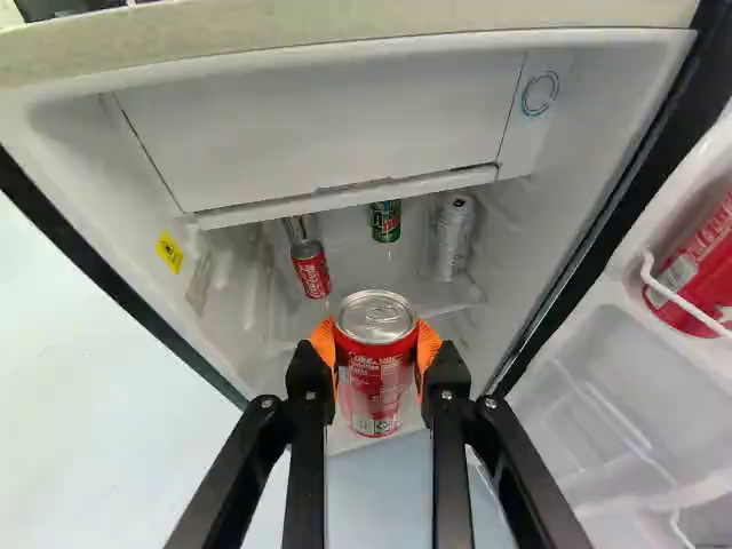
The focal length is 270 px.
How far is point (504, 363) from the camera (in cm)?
48.7
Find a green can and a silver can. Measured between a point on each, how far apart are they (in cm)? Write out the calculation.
Green can: pixel (386, 221), depth ≈ 60.5 cm
Silver can: pixel (454, 240), depth ≈ 46.7 cm
Gap in the image plane ≈ 13.1 cm
Depth gap = 60.5 - 46.7 = 13.8 cm
Distance = √(gap in the image plane² + depth gap²) = √(13.1² + 13.8²) = 19.0 cm
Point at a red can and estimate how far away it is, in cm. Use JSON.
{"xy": [376, 366], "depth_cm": 16.3}
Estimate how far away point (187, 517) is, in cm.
8.1
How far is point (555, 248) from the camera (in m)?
0.320
